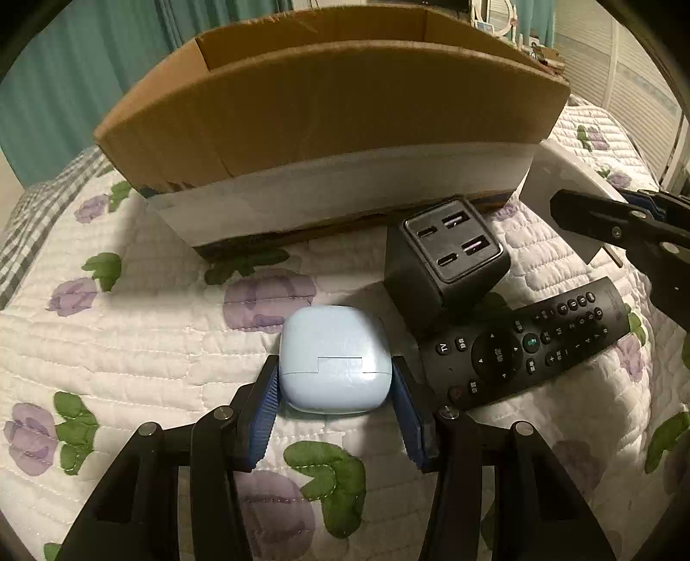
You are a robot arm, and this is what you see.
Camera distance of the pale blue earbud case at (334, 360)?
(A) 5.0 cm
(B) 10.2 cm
(B)
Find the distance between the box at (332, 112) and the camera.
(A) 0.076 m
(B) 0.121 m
(A)
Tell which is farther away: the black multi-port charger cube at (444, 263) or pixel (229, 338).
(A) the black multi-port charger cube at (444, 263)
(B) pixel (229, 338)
(B)
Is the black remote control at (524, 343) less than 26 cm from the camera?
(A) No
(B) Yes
(B)
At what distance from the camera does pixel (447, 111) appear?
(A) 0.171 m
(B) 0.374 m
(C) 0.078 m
(C)
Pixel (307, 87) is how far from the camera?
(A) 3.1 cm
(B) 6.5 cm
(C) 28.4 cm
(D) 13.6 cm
(B)
